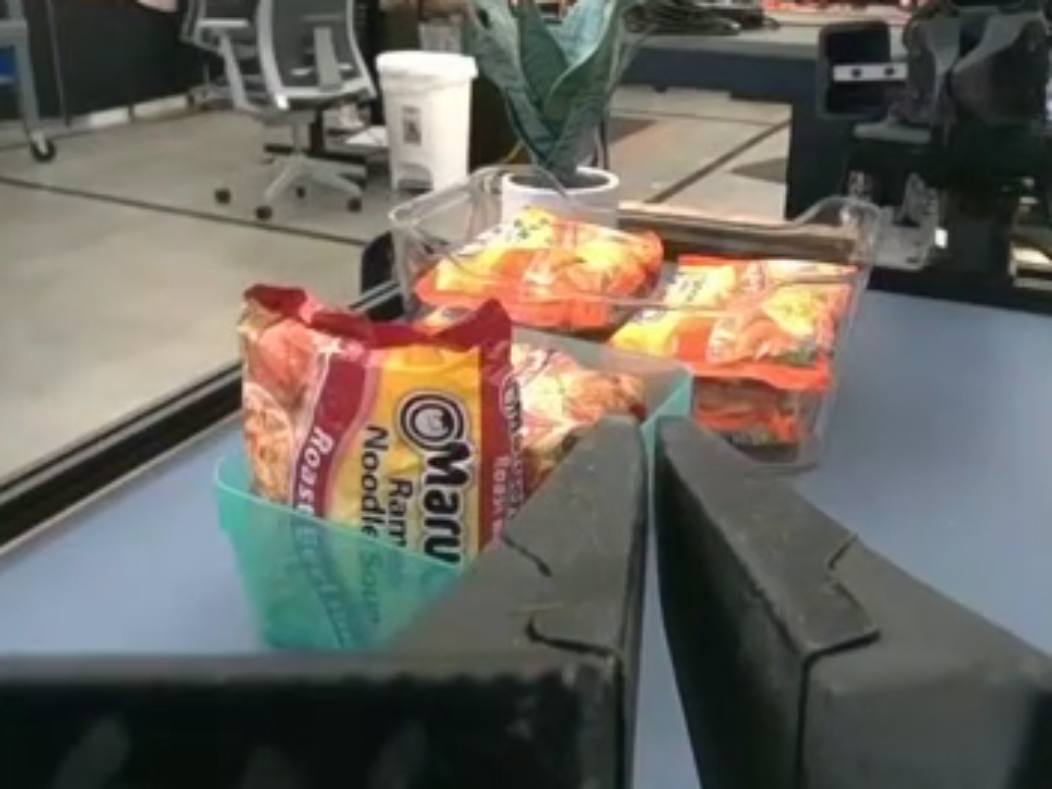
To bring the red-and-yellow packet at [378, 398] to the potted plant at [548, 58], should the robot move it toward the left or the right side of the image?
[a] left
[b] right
b
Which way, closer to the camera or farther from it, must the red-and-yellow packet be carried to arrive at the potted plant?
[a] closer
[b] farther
b
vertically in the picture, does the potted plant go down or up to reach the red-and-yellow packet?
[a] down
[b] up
a
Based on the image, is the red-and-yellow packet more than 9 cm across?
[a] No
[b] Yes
a
